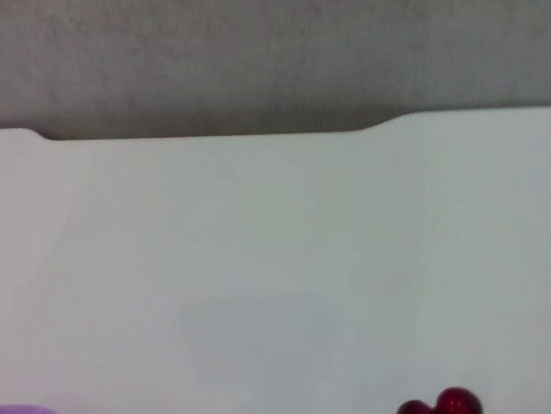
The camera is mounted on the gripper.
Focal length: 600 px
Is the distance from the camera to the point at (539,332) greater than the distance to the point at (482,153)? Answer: No
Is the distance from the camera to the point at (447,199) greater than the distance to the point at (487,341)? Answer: Yes
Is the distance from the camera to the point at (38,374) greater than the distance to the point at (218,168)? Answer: No
